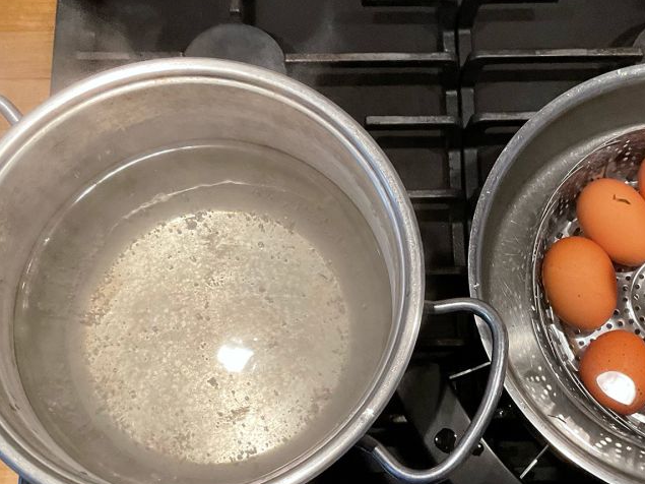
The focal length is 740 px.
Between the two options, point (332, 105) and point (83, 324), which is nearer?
point (332, 105)

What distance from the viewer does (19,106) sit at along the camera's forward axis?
79 centimetres

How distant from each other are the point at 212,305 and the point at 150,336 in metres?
0.06

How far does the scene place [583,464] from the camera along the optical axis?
0.51 meters

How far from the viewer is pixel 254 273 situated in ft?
2.21

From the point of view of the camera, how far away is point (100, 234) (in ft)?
2.27

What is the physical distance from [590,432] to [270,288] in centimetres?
30

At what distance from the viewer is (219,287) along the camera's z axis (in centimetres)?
67

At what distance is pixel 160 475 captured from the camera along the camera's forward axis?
1.94 ft

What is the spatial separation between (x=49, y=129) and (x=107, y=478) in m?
0.26

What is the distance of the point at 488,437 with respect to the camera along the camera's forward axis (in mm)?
615

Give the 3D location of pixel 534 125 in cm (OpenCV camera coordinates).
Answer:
(17, -9, 59)

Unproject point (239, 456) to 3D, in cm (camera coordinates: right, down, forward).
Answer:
(-7, 17, 61)

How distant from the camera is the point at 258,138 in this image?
65 cm

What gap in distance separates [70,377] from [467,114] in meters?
0.43

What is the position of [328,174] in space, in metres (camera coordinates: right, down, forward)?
(0.01, -0.06, 0.64)

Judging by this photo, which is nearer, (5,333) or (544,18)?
(5,333)

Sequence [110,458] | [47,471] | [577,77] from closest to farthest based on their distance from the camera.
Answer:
[47,471]
[110,458]
[577,77]

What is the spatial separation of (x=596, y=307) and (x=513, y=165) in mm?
139

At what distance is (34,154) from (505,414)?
0.43 meters

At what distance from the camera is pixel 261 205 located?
27.2 inches

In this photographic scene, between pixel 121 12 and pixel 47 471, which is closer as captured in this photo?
pixel 47 471

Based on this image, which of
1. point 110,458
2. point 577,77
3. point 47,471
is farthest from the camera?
point 577,77
